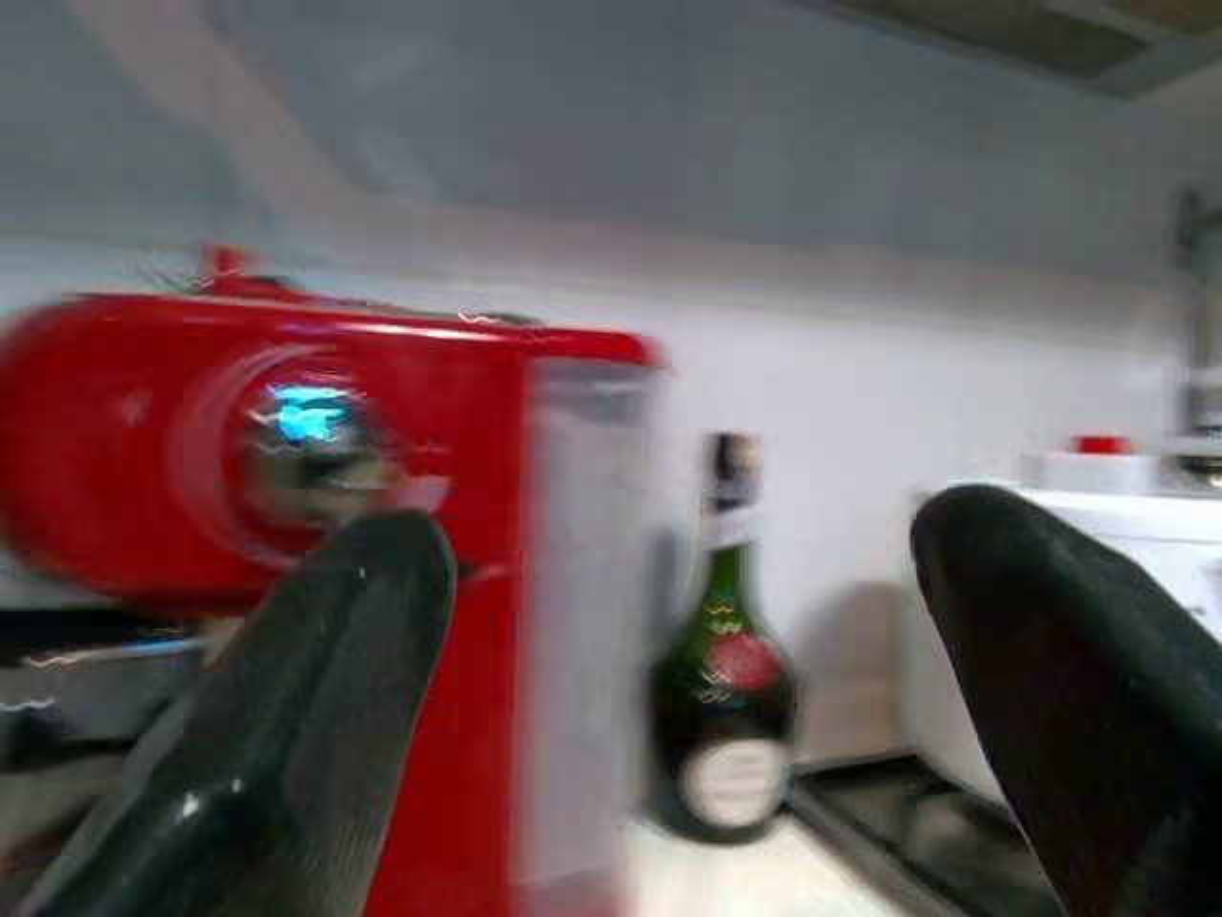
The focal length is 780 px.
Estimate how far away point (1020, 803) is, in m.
0.08
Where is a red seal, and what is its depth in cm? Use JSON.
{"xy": [745, 663], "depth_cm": 46.7}
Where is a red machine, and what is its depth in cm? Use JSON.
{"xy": [193, 430], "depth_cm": 25.0}
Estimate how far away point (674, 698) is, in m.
0.47
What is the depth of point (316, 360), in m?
0.26
